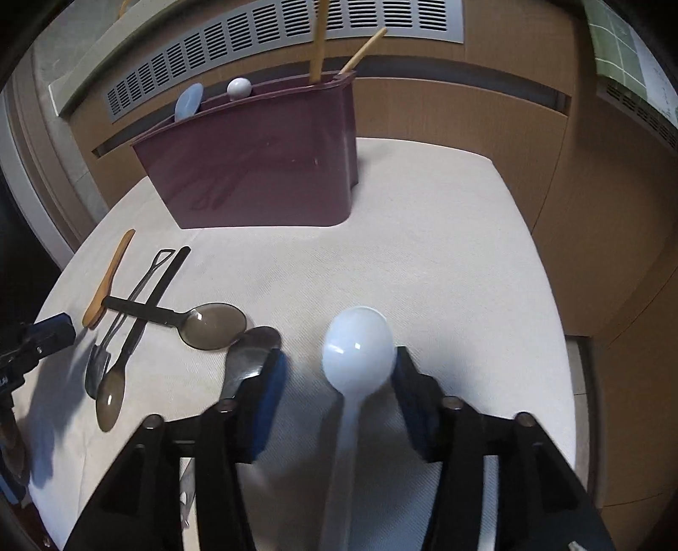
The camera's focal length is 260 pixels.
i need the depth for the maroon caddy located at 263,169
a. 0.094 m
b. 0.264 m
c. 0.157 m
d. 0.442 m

c

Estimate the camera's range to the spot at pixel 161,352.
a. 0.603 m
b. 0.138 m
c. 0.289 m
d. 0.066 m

b

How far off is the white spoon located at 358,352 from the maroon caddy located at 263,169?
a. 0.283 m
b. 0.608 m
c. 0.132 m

c

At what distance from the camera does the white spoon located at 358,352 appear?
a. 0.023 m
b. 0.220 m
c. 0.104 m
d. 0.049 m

c

